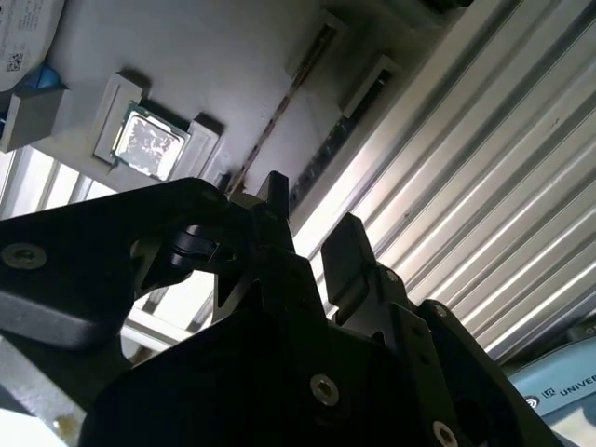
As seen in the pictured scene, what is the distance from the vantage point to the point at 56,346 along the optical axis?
0.063 m

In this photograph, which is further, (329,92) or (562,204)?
(562,204)

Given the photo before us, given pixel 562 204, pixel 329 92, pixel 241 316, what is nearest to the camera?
pixel 241 316

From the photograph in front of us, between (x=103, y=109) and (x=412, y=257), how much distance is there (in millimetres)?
222

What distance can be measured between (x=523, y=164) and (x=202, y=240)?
22.2cm

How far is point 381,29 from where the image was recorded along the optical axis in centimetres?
19.4

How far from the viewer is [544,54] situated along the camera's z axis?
20.5 centimetres

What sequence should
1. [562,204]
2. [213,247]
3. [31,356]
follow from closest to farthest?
[31,356] < [213,247] < [562,204]

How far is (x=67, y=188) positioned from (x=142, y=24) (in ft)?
0.399

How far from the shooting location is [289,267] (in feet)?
0.300

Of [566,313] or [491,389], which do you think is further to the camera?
[566,313]

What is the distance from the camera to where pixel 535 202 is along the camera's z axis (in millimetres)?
247

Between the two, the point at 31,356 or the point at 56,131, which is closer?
the point at 31,356

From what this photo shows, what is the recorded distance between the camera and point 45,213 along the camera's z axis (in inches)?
3.04

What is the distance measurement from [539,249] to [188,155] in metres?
0.252

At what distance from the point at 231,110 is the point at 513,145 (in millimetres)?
175

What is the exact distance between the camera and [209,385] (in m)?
0.063

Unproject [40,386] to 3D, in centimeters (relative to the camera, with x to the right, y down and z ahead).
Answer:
(-4.2, 2.7, 6.0)

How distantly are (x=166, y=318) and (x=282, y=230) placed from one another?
22.8cm

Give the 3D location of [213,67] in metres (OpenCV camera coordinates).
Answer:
(-0.046, -0.086, 0.203)

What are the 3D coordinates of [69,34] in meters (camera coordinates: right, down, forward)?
(-0.122, -0.101, 0.196)

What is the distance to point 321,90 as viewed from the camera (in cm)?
20.8

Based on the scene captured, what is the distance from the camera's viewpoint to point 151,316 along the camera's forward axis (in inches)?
11.74
